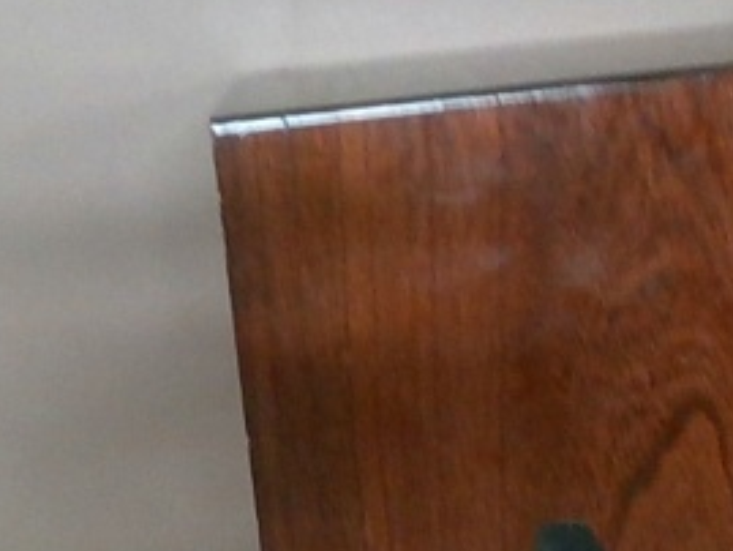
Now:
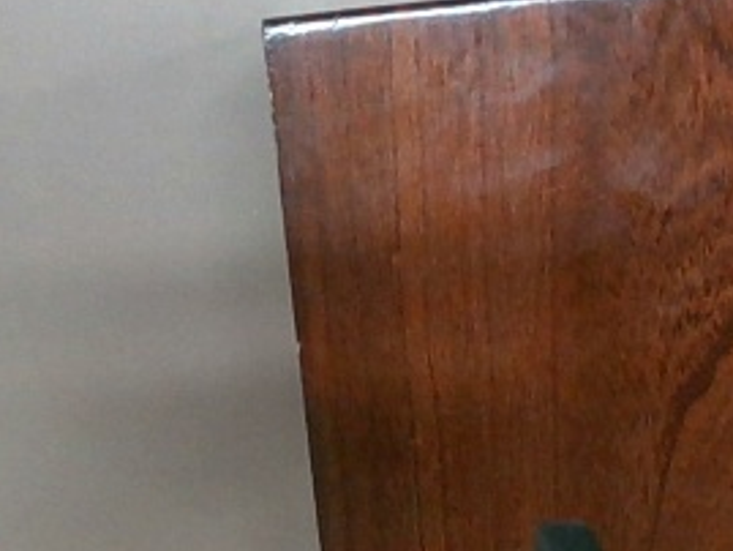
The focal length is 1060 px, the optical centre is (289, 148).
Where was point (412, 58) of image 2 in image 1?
[361, 159]
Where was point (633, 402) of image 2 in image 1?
[579, 493]
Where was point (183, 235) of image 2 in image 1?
[139, 287]
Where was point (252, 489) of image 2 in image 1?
[209, 535]
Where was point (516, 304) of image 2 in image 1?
[464, 399]
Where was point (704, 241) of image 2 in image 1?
[650, 337]
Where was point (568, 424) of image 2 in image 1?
[515, 515]
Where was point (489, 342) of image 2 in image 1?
[437, 437]
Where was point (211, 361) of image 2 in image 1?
[167, 410]
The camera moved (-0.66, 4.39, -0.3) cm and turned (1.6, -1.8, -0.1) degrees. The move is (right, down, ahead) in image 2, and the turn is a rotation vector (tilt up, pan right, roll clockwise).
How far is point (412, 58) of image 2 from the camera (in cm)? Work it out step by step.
Match in image 1: (361, 159)
Lens distortion: small
Corrected for the turn = (361, 159) rotated by (-1.6, 1.8, 0.1) degrees = (395, 189)
Shift in y = 189 - 58 = 131 px
Pixels from centre = 189 - 148 = 41 px
Depth = (focal length · move down - pixels from centre · move ahead) / shift = (1060 · 4.39 - 41 · (-0.3)) / 131 = (4653.4 - (-12.3)) / 131 = 4665.7 / 131 = 35.6 cm
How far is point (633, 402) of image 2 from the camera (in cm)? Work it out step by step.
Match in image 1: (579, 493)
Lens distortion: small
Corrected for the turn = (579, 493) rotated by (-1.6, 1.8, 0.1) degrees = (617, 530)
Shift in y = 530 - 402 = 128 px
Pixels from centre = 530 - 148 = 382 px
Depth = (focal length · move down - pixels from centre · move ahead) / shift = (1060 · 4.39 - 382 · (-0.3)) / 128 = (4653.4 - (-114.6)) / 128 = 4768 / 128 = 37.2 cm
